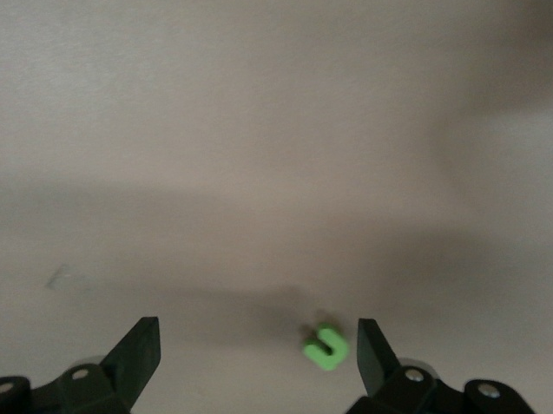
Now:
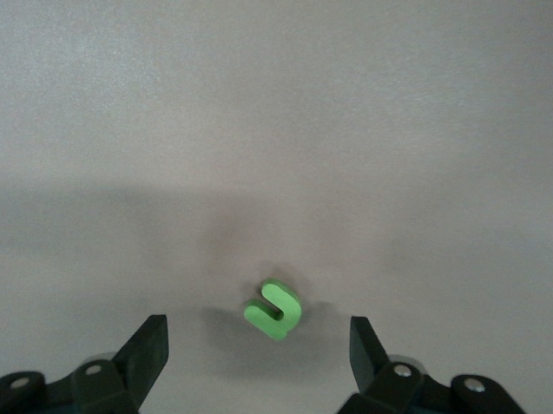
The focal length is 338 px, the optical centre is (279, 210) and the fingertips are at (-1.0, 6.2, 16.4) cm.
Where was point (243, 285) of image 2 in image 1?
[300, 326]
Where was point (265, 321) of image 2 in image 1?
[320, 356]
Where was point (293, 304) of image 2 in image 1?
[343, 343]
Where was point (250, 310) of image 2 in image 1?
[307, 348]
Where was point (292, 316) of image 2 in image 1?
[342, 352]
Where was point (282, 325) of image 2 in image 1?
[333, 359]
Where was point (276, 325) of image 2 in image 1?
[328, 359]
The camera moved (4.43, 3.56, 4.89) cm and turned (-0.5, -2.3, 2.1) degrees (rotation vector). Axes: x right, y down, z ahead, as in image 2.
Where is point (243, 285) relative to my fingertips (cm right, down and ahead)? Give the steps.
Match in image 1: (300, 326)
Lens distortion: small
Corrected for the turn = (300, 326) rotated by (0.5, 2.3, -2.1) degrees = (318, 322)
Shift in x = 318 − 243 = 75 px
Pixels from centre = 318 − 279 = 39 px
Depth = (focal length × move right − pixels from centre × move ahead) ÷ shift = (338 × 4.43 − 39 × 4.89) ÷ 75 = (1497.34 − 190.71) ÷ 75 = 1306.63 ÷ 75 = 17.4 cm
Right of the camera = (x − centre x) × depth ÷ focal length = (243 − 279) × 17.4 ÷ 338 = -1.9 cm
Down from the camera = (y − centre y) × depth ÷ focal length = (285 − 210) × 17.4 ÷ 338 = 3.9 cm
Offset = (right, down, depth) − fingertips = (-1.9, 3.9, 17.4) − (-1.0, 6.2, 16.4) = (-0.9, -2.3, 1.0) cm
If I closed now, would that point be between the fingertips? no
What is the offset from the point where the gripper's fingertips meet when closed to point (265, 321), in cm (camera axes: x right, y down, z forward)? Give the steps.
Match in image 1: (320, 356)
Lens distortion: small
Corrected for the turn = (320, 356) rotated by (0.5, 2.3, -2.1) degrees = (339, 352)
Shift in x = 339 − 265 = 74 px
Pixels from centre = 339 − 279 = 60 px
Depth = (focal length × move right − pixels from centre × move ahead) ÷ shift = (338 × 4.43 − 60 × 4.89) ÷ 74 = (1497.34 − 293.4) ÷ 74 = 1203.94 ÷ 74 = 16.3 cm
Right of the camera = (x − centre x) × depth ÷ focal length = (265 − 279) × 16.3 ÷ 338 = -0.7 cm
Down from the camera = (y − centre y) × depth ÷ focal length = (321 − 210) × 16.3 ÷ 338 = 5.4 cm
Offset = (right, down, depth) − fingertips = (-0.7, 5.4, 16.3) − (-1.0, 6.2, 16.4) = (0.3, -0.8, -0.1) cm
If I closed now, would that point be between the fingertips? yes
